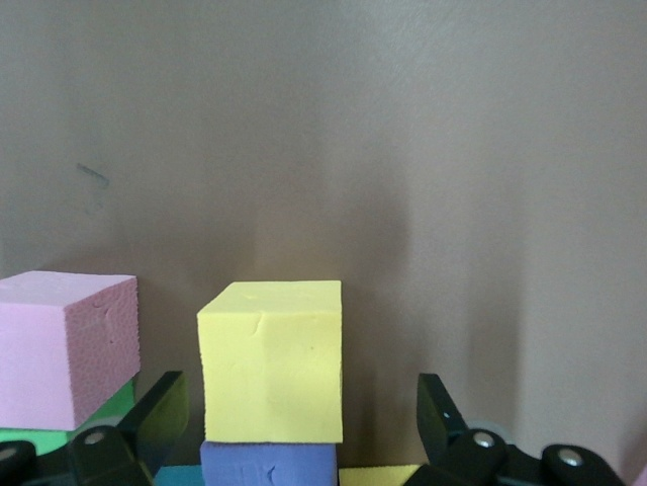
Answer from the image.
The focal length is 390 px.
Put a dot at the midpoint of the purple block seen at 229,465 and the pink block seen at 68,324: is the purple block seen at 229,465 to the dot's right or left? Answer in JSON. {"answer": "right"}
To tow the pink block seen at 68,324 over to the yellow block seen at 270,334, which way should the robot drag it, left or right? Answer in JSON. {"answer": "right"}
